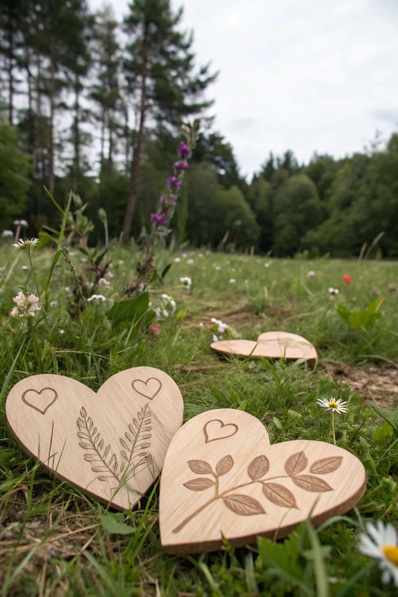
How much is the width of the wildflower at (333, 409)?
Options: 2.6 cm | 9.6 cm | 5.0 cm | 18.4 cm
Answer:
2.6 cm
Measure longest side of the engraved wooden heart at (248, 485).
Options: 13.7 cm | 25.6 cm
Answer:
13.7 cm
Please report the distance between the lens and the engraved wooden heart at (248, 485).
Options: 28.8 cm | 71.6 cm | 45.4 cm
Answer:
28.8 cm
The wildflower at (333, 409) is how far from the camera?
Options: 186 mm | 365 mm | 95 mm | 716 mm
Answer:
365 mm
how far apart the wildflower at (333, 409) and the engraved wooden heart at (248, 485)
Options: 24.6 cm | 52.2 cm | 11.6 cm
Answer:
11.6 cm
